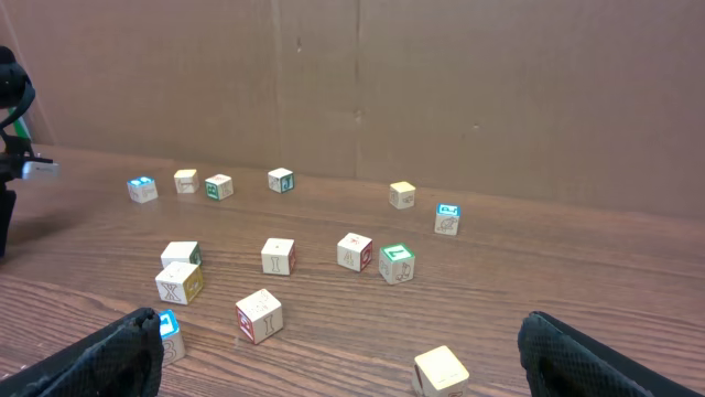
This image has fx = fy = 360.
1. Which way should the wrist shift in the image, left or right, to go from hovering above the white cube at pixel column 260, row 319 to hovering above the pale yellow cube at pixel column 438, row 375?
right
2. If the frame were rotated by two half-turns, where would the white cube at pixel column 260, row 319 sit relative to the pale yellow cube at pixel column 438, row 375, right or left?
left
